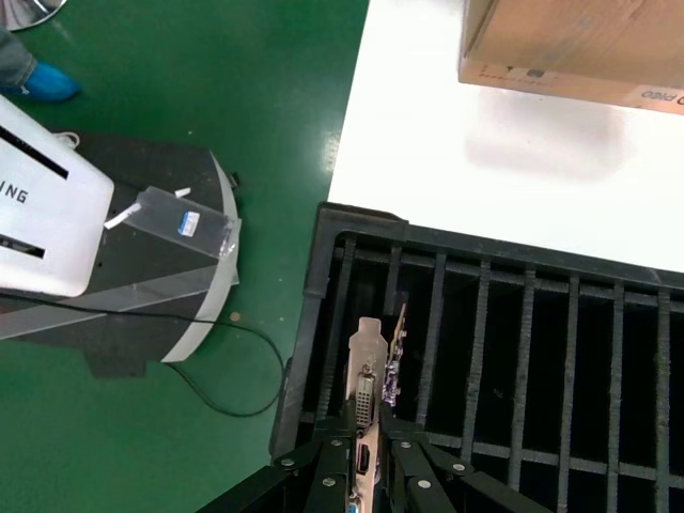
Query: how far the spot at pixel <43, 20> from the spot at pixel <393, 160>
Use centimeters. Number only.
Result: 137.3
Query: Depth of the spot at pixel <105, 160> from the viewer? Use centimeters. Number only.
Result: 93.7
Query: If I'm looking through this camera, how far away is the spot at pixel <325, 174>? Use centimeters. Number only.
Result: 119.2
Query: Quick one: how much further out is the spot at pixel <37, 34> than the spot at pixel <393, 160>? Use centimeters. Number only.
Result: 74.9
Query: Of the spot at pixel <43, 20> and the spot at pixel <456, 279>, which lies nearer to the camera?
Result: spot at pixel <456, 279>
Query: Checking: how far is the spot at pixel <103, 97> from my camera right now? Use centimeters. Number only.
Result: 122.3
